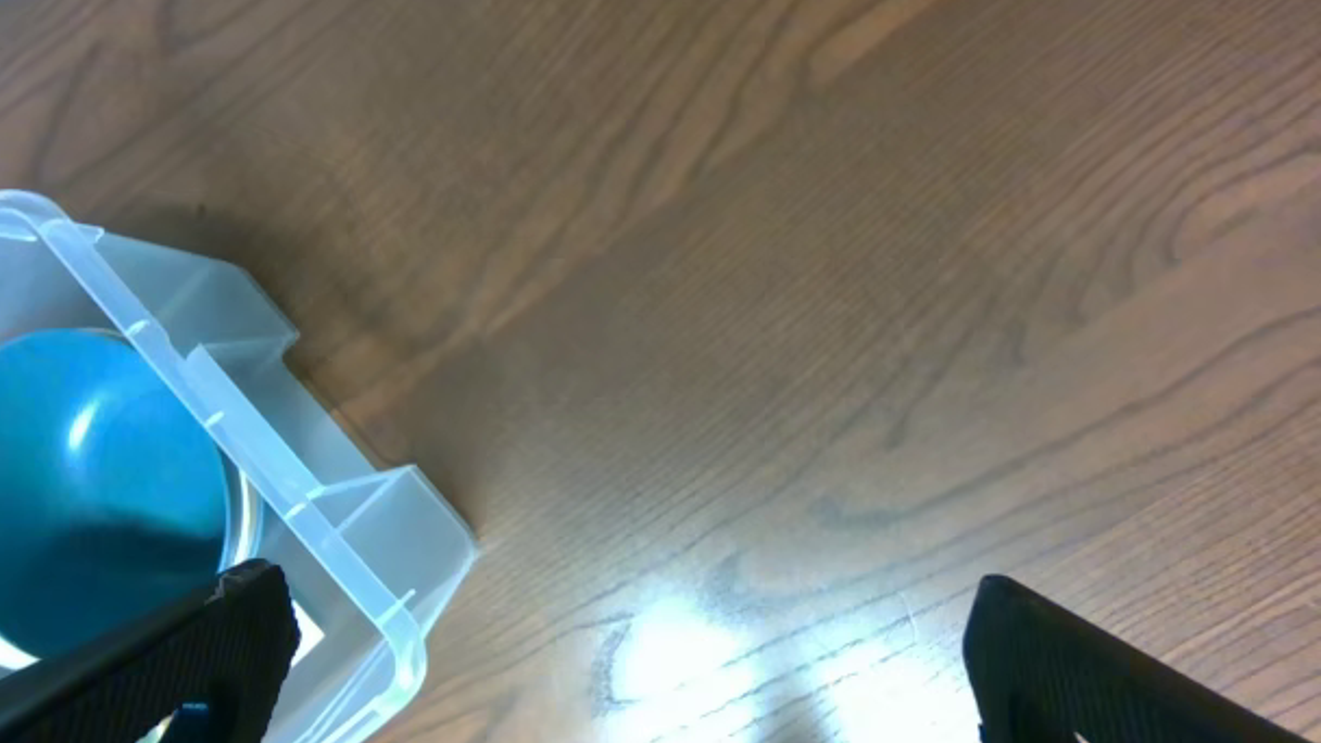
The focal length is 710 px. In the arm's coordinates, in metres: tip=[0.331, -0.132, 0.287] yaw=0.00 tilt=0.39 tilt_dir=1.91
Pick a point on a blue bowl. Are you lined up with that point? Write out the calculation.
Blue bowl: pixel (77, 468)
Going straight down, the gripper lands at: (696, 402)
Gap right in the picture: about -0.354 m
Gap up in the picture: about -0.044 m
Picture right, in the arm's axes = (cos(yaw), sin(yaw)) = (cos(0.00), sin(0.00)) = (1.000, 0.000)
Picture up, in the arm's axes = (-sin(yaw), cos(yaw)) = (0.000, 1.000)
Move = gap right * picture right + gap up * picture up = -0.354 * (1.000, 0.000) + (-0.044) * (0.000, 1.000) = (-0.354, -0.044) m
Goal = tip + move = (0.331, -0.132) + (-0.354, -0.044) = (-0.023, -0.176) m
Distance to move = sqrt((-0.354)^2 + (-0.044)^2) = 0.357 m
Lined up (within 0.02 m)? 0.357 >= 0.02, so no
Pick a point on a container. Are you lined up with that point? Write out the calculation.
Container: pixel (361, 533)
Going straight down, the gripper lands at: (696, 402)
Gap right in the picture: about -0.144 m
Gap up in the picture: about -0.053 m
Picture right, in the arm's axes = (cos(yaw), sin(yaw)) = (cos(0.00), sin(0.00)) = (1.000, 0.000)
Picture up, in the arm's axes = (-sin(yaw), cos(yaw)) = (0.000, 1.000)
Move = gap right * picture right + gap up * picture up = -0.144 * (1.000, 0.000) + (-0.053) * (0.000, 1.000) = (-0.144, -0.053) m
Goal = tip + move = (0.331, -0.132) + (-0.144, -0.053) = (0.187, -0.185) m
Distance to move = sqrt((-0.144)^2 + (-0.053)^2) = 0.153 m
Lined up (within 0.02 m)? 0.153 >= 0.02, so no
